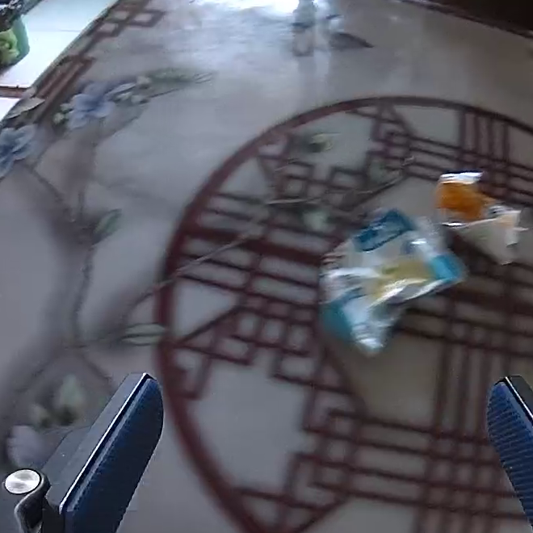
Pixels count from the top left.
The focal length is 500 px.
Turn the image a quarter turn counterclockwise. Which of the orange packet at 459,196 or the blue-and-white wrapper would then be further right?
the blue-and-white wrapper
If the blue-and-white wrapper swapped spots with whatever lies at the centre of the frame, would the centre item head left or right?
right
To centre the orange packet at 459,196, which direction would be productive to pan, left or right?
right
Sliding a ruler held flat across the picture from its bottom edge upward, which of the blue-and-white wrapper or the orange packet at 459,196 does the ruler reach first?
the blue-and-white wrapper
